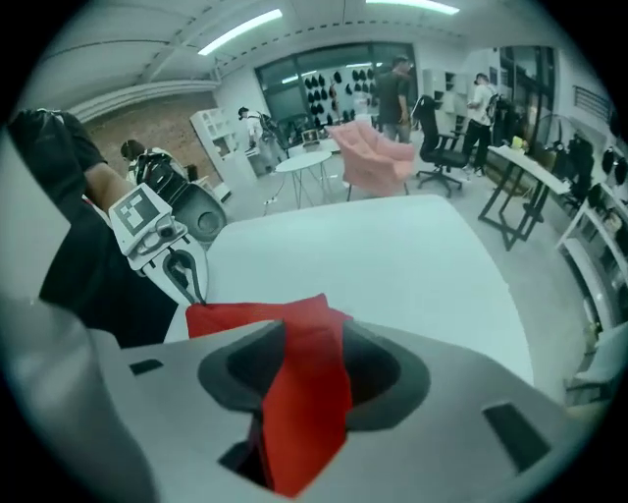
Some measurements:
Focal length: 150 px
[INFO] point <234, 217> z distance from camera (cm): 226
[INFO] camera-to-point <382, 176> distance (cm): 116
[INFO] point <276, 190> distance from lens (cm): 249
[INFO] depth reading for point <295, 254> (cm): 29
